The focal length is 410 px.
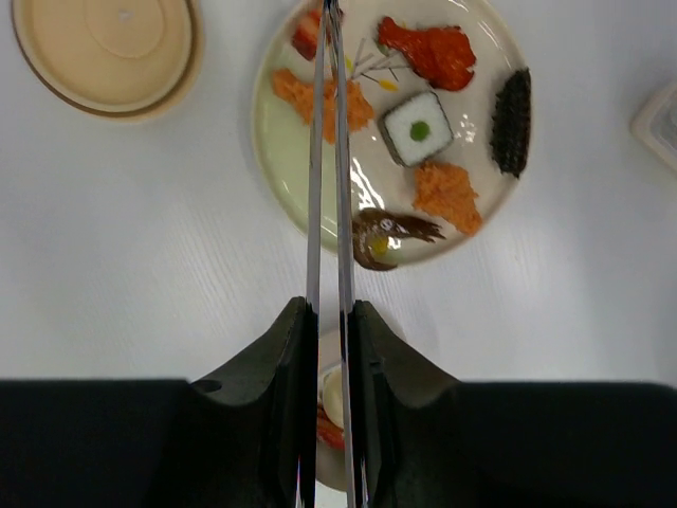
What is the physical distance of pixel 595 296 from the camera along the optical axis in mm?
369

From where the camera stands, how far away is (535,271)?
355mm

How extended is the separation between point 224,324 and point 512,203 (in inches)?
9.98

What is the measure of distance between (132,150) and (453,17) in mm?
248

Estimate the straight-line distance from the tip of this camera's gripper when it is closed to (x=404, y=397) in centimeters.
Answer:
8.7

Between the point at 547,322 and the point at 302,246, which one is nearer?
the point at 302,246

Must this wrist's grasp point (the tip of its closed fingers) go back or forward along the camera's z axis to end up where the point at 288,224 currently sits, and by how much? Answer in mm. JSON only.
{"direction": "forward", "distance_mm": 169}

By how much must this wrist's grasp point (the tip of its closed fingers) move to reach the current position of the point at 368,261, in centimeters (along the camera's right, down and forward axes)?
(2.4, -1.6, 16.6)

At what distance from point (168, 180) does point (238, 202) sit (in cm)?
5.2

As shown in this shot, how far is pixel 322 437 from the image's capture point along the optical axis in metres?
0.334

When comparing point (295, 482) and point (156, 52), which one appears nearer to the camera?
point (295, 482)

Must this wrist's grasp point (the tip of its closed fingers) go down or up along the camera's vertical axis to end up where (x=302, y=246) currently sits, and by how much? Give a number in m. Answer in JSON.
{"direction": "up", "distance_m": 0.028}

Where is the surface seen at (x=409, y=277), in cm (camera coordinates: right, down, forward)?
(5.8, 1.6, 34.1)

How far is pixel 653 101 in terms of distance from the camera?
32.7 centimetres

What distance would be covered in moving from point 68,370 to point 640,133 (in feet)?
1.628

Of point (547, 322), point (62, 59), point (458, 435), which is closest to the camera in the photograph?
point (458, 435)

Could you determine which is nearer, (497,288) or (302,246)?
(302,246)

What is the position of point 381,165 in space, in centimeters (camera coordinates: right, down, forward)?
(3.1, -6.9, 30.9)

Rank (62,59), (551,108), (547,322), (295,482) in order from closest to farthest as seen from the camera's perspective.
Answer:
(295,482)
(62,59)
(551,108)
(547,322)

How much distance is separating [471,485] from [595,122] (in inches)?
14.80

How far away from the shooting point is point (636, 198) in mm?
351

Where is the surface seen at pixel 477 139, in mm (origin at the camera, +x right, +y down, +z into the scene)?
(105, -90, 313)

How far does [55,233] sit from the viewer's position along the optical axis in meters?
0.298

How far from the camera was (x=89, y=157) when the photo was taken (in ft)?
0.948

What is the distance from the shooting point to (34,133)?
281 mm

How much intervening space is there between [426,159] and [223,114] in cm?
14.8

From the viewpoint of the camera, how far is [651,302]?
378mm
